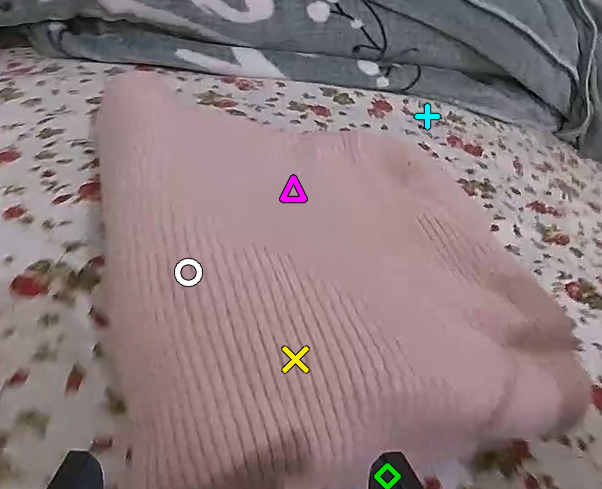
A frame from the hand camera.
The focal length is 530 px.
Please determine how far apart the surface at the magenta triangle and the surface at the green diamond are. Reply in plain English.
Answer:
The distance from the surface at the magenta triangle to the surface at the green diamond is 18.6cm.
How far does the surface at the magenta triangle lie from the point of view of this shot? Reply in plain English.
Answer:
Seen from the camera, the surface at the magenta triangle lies at a depth of 27.1cm.
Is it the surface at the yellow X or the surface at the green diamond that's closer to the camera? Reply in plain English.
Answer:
Comparing how far the surface at the yellow X and the surface at the green diamond are from the camera, the nearer is the surface at the green diamond.
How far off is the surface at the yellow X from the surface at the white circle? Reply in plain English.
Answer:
The segment joining the surface at the white circle and the surface at the yellow X has a length of 5.3cm.
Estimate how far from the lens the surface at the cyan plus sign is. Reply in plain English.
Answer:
The distance from the camera to the surface at the cyan plus sign is 52.5cm.
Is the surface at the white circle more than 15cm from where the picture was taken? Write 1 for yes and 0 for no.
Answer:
1
